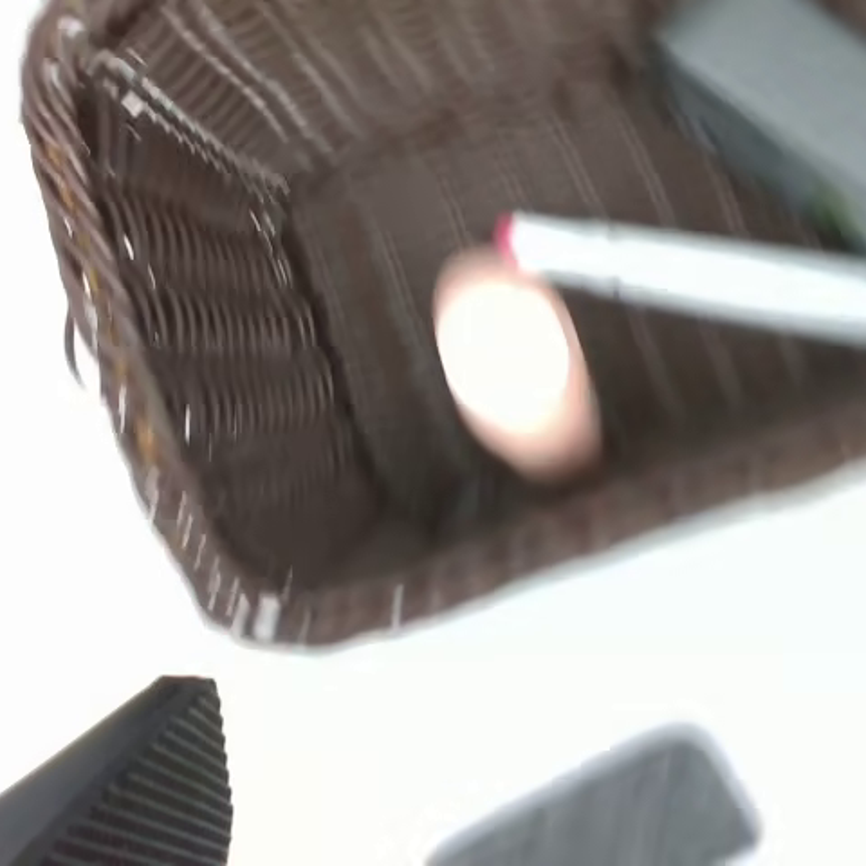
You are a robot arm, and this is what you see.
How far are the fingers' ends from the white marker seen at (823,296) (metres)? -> 0.21 metres
